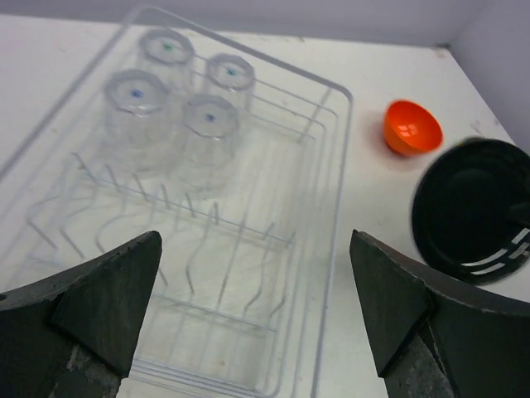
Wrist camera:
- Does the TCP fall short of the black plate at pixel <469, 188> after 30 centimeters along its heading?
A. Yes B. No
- B. No
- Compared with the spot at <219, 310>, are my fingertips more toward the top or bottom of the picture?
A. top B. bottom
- A. top
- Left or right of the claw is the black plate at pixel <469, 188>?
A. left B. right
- B. right
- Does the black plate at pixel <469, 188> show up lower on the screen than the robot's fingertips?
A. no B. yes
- A. no
